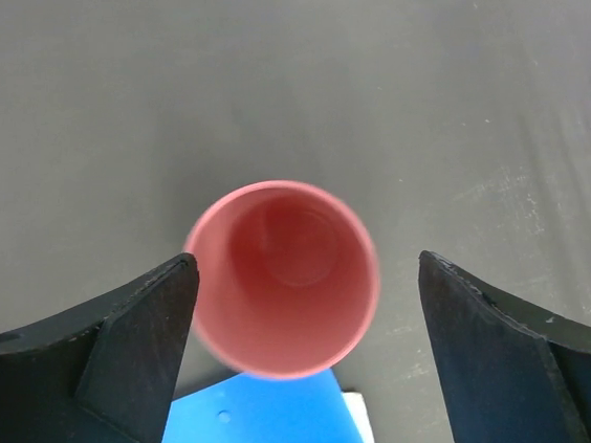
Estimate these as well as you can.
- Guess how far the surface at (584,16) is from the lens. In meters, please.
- I'd estimate 0.239 meters.
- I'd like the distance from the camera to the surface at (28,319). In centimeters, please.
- I'd estimate 28.3 centimeters.
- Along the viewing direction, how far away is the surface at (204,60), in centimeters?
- I'd say 26.1 centimeters.
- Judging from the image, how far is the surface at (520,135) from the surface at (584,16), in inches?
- roughly 3.2 inches
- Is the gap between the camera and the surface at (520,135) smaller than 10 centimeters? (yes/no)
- No.
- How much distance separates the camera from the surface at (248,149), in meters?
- 0.262 meters or so.
